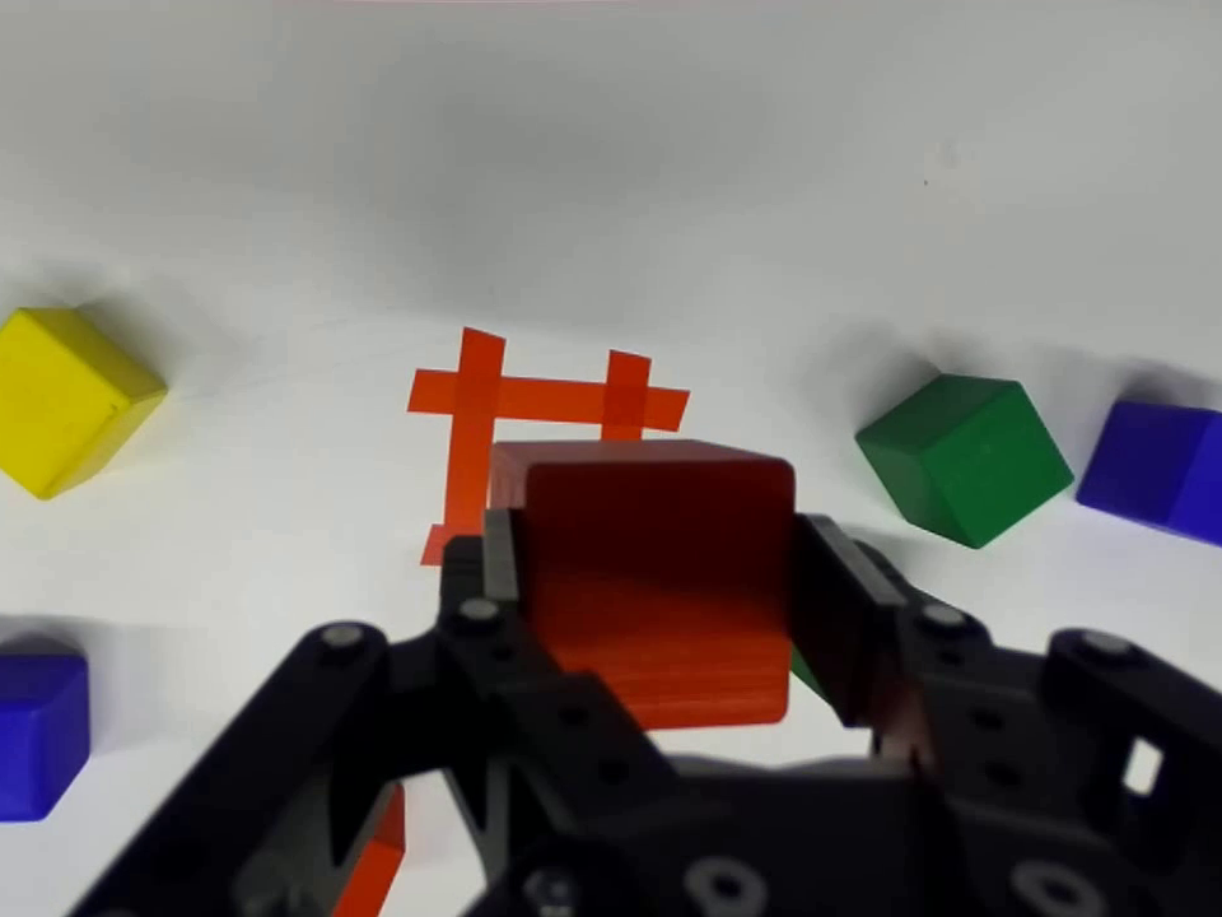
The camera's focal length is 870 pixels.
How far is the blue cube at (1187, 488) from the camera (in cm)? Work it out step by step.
Real span ≈ 5.0 cm
Opposite edges: (1175, 531), (1211, 410)
Span in the image = √((1211 − 1175)² + (531 − 410)²) = 126 px
Depth = focal length × real span / span in the image = 870 × 5.0 / 126 = 34.5 cm
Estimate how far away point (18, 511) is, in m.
0.357
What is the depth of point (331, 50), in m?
0.342
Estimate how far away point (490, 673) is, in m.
0.109
